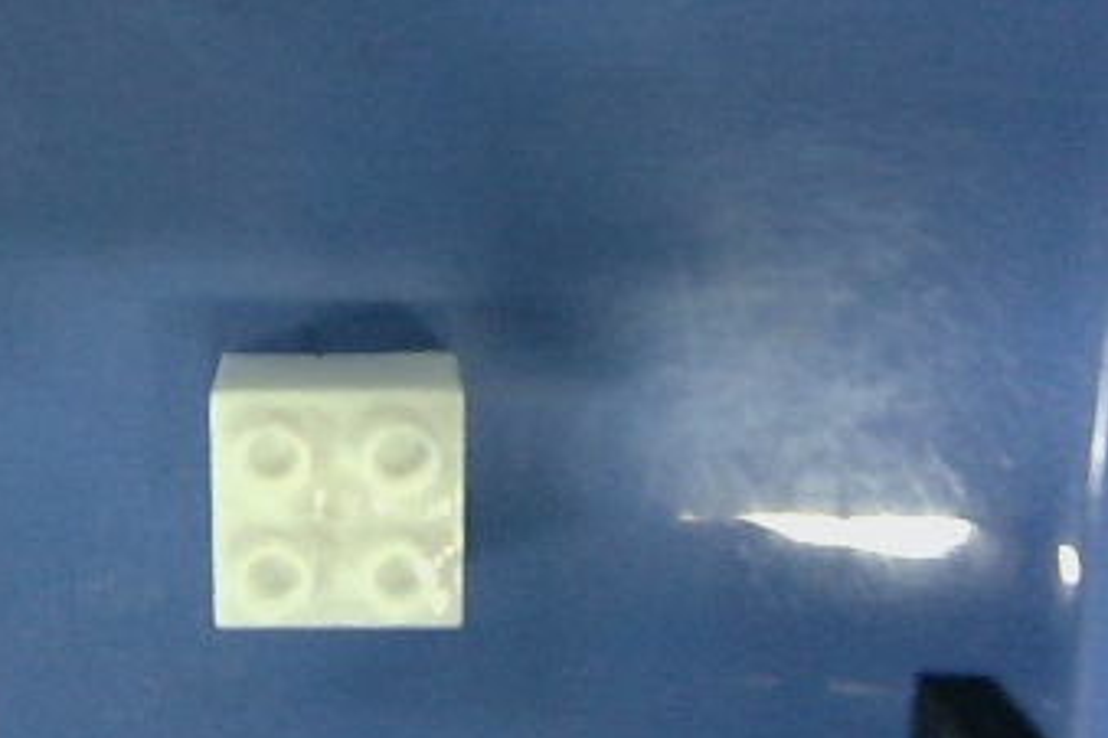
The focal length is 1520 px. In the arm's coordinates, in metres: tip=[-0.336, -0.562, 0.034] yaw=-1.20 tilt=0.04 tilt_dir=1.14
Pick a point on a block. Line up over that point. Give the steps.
Block: pixel (338, 452)
Going straight down, the gripper lands at: (441, 583)
Error right in the picture ≈ -0.012 m
Error up in the picture ≈ 0.018 m
Picture right, in the arm's axes = (cos(yaw), sin(yaw)) = (cos(-1.20), sin(-1.20)) = (0.362, -0.932)
Picture up, in the arm's axes = (-sin(yaw), cos(yaw)) = (0.932, 0.362)
Move = error right * picture right + error up * picture up = -0.012 * (0.362, -0.932) + 0.018 * (0.932, 0.362) = (0.012, 0.018) m
Goal = tip + move = (-0.336, -0.562) + (0.012, 0.018) = (-0.324, -0.544) m
Distance to move = sqrt(0.012^2 + 0.018^2) = 0.022 m
Lined up before moving (within 0.02 m)? 0.022 >= 0.02, so no
